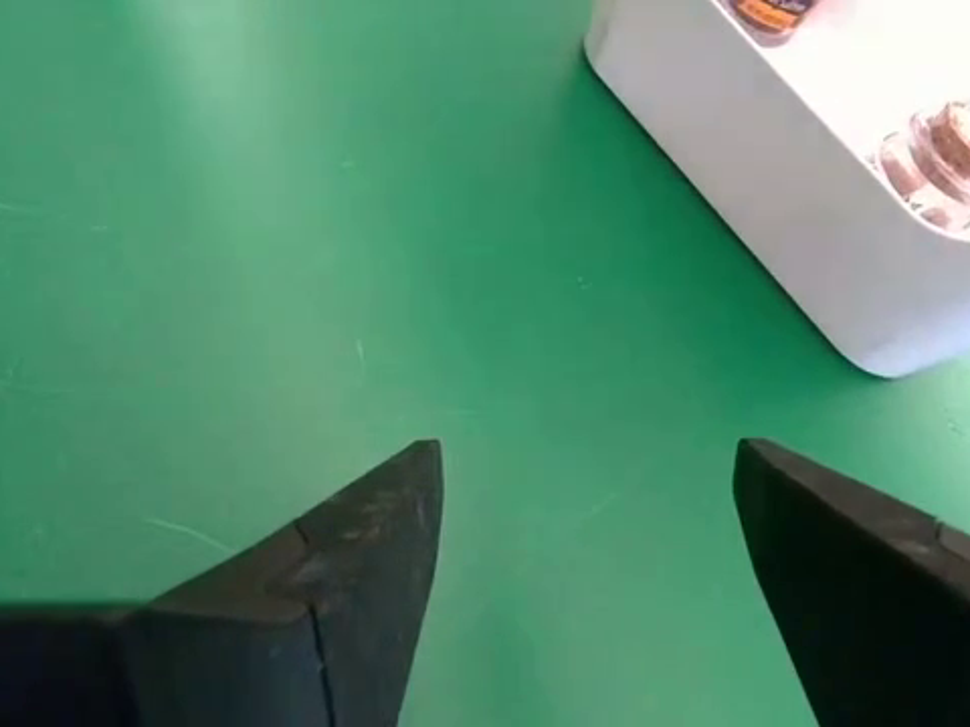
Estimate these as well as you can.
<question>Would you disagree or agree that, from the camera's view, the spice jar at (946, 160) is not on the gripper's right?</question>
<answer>Disagree</answer>
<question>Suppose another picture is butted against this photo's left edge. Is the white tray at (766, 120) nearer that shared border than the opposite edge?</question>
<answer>No</answer>
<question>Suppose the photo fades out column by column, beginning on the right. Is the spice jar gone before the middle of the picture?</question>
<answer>Yes</answer>
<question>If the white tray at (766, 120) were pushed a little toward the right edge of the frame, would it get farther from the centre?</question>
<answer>Yes</answer>
